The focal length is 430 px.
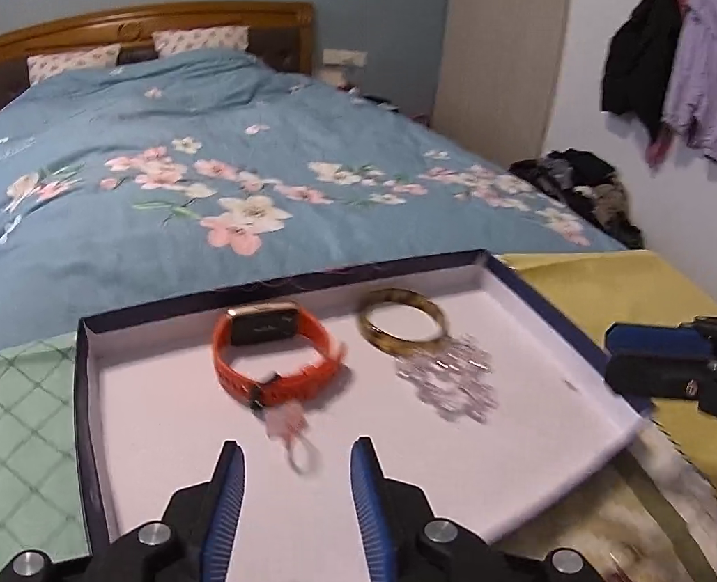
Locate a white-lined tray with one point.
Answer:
[167,423]

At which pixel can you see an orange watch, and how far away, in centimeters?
[272,354], 24.4 centimeters

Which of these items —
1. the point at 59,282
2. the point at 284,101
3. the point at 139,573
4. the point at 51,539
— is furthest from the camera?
the point at 284,101

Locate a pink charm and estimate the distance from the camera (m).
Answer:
[292,433], 0.200 m

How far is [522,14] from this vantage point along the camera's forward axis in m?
1.747

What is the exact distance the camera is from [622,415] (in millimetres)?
234

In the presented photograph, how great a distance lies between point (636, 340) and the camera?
17.9 centimetres

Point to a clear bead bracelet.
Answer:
(451, 372)

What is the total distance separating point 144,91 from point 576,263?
157.9 cm

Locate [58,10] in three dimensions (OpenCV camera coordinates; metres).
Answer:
(-1.336, -1.434, 1.346)

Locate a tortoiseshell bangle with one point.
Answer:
(403,318)

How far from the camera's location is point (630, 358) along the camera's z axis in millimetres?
148

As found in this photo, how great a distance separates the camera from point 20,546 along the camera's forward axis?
116mm

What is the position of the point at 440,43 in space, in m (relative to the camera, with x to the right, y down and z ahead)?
(0.561, -1.556, 2.343)

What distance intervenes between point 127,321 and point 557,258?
387 mm

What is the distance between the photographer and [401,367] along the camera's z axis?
252 millimetres

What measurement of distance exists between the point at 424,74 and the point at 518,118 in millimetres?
740

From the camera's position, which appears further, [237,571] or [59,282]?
[59,282]

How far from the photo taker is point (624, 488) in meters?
0.198

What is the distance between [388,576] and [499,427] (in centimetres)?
17.6

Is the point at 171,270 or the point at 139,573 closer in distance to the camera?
the point at 139,573

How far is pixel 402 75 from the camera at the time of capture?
2379 millimetres
